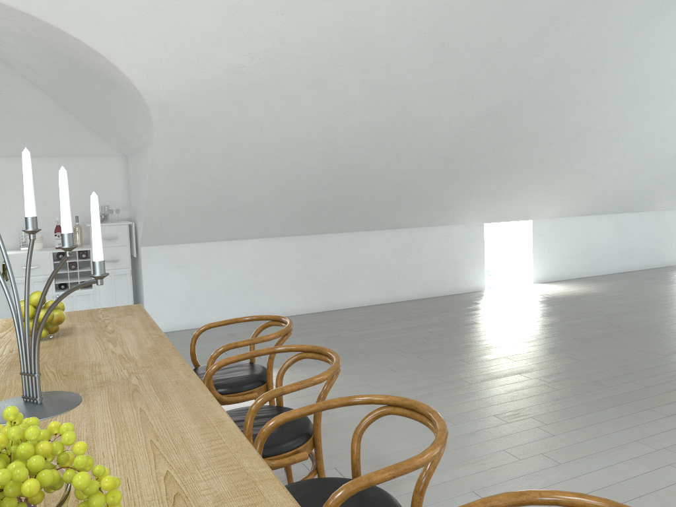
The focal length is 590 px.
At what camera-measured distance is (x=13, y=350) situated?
2.37m

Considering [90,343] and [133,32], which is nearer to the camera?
[90,343]

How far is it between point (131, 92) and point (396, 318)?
11.6ft

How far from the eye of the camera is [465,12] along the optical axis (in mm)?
4516

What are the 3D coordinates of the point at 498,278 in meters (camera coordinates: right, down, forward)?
(5.76, 1.52, 21.06)

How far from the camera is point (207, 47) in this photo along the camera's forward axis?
4095 mm

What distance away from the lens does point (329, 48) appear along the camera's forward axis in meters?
4.43

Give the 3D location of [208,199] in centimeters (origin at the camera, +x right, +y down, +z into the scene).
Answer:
(-124, -35, 560)

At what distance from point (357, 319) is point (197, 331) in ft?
11.1

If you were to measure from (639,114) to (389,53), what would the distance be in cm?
354

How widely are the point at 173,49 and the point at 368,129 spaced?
199 centimetres

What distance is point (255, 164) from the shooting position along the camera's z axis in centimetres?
536

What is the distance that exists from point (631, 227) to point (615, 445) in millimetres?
6803

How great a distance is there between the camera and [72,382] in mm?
1921

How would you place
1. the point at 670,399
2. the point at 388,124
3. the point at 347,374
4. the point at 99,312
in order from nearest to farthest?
the point at 99,312 < the point at 670,399 < the point at 347,374 < the point at 388,124

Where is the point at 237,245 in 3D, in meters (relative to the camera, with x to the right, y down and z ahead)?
(-1.09, 0.11, 6.39)

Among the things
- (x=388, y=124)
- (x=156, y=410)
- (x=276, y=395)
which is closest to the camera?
(x=156, y=410)

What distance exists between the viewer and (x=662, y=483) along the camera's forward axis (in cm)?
269

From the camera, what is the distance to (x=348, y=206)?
646 centimetres

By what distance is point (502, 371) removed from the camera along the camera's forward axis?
4390 millimetres

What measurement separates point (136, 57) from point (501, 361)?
3.54 m

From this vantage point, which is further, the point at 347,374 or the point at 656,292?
the point at 656,292

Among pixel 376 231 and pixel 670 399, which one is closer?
pixel 670 399
